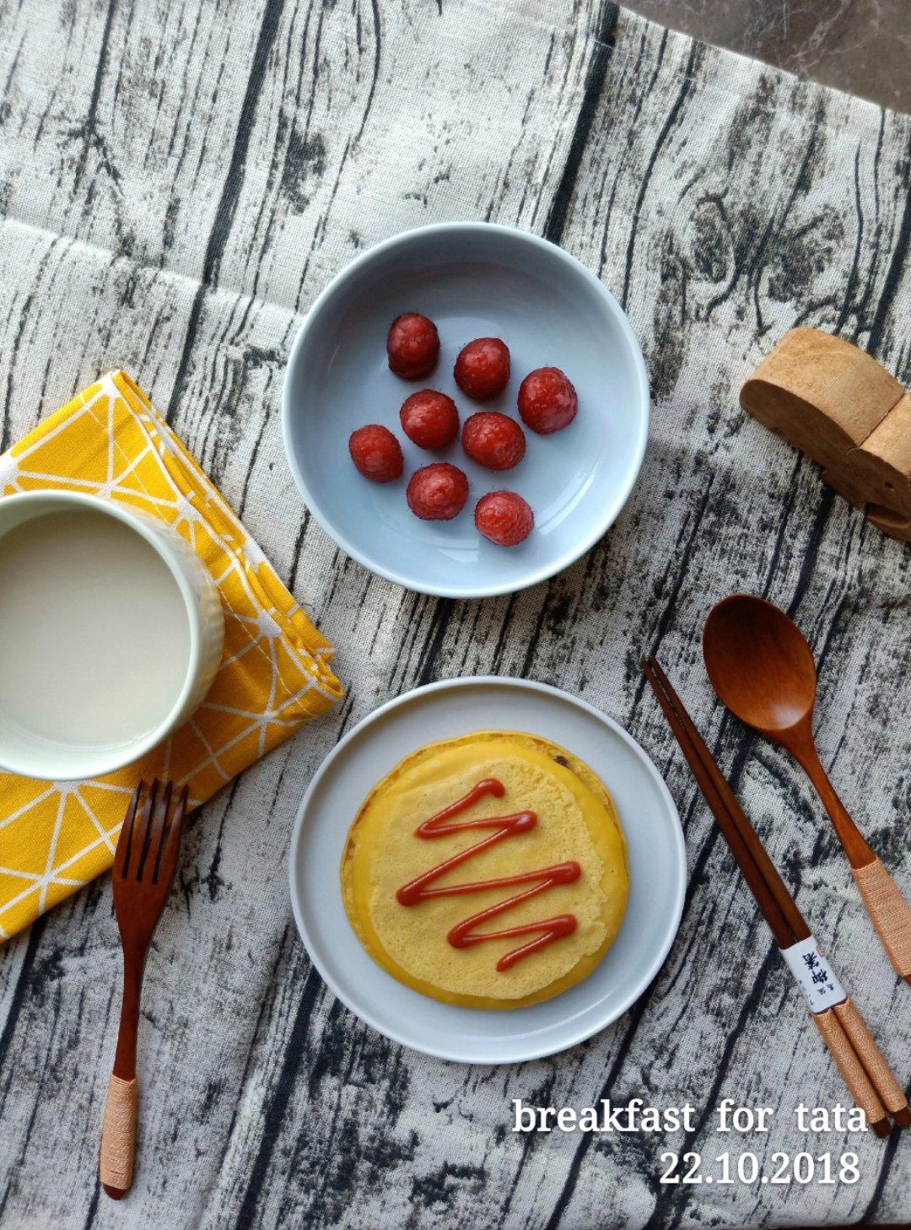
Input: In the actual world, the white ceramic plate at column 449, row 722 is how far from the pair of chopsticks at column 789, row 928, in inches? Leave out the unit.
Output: 6.7
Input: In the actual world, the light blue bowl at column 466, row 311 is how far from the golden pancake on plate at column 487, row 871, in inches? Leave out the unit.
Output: 9.3
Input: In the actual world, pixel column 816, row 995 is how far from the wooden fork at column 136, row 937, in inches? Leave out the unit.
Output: 11.5
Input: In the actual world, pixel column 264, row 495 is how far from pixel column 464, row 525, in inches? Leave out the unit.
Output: 3.5
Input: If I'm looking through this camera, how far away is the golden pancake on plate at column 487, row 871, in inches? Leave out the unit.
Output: 20.4
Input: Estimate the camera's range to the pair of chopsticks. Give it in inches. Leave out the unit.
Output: 20.8
